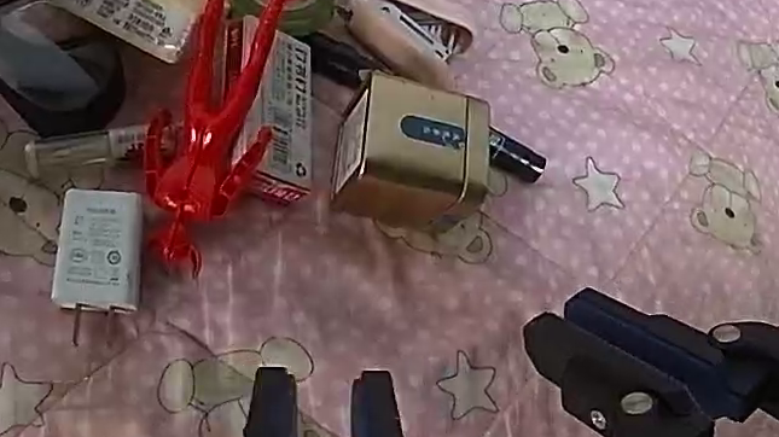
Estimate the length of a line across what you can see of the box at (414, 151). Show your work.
Real size ≈ 5.6 cm
Opposite edges: (398, 223), (430, 88)
Size in the image = √((430 − 398)² + (223 − 88)²) = 139 px
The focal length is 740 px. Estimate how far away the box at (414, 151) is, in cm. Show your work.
Depth = focal length × real size / size in the image = 740 × 5.6 / 139 = 29.8 cm
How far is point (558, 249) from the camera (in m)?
0.331
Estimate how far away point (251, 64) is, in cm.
27.7
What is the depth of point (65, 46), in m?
0.293
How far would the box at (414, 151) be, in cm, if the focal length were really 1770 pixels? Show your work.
Depth = focal length × real size / size in the image = 1770 × 5.6 / 139 = 71.3 cm
